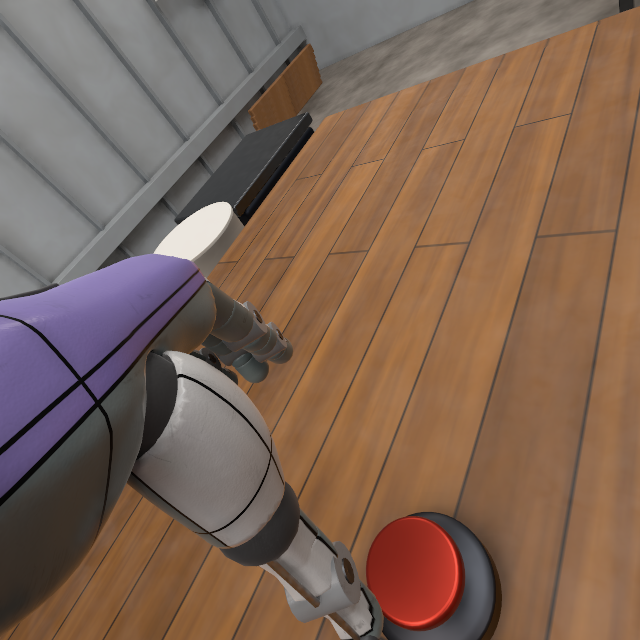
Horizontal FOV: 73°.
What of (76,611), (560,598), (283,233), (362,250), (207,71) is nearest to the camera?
(560,598)

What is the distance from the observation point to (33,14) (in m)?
2.904

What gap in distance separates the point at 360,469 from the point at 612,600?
217 mm

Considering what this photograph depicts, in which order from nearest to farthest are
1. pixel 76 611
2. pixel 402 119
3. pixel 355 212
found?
pixel 76 611
pixel 355 212
pixel 402 119

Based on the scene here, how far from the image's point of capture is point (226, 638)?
1.299 feet

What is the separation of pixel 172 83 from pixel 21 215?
170.0 cm

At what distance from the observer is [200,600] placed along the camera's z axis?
0.434 m

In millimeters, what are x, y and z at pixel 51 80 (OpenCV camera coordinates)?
(-1857, -1657, 2993)

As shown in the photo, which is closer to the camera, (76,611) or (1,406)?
(1,406)

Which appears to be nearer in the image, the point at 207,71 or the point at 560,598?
the point at 560,598

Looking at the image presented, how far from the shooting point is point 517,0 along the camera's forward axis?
3.266 meters

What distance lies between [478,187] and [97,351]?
2.141 ft

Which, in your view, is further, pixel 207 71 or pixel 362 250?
pixel 207 71

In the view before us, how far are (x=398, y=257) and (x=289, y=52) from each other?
4731 mm

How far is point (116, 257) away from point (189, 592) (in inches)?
132.35

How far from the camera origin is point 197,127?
3.877 metres

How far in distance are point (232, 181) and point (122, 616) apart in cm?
168.5

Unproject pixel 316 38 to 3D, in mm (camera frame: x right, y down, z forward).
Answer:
(-38, -3023, 4647)

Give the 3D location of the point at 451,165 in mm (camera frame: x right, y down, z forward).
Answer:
(214, -252, 706)

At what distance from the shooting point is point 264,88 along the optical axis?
4.373 metres

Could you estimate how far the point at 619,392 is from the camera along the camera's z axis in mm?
359

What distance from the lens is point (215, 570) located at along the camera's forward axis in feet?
1.467

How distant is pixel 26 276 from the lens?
292.8 cm
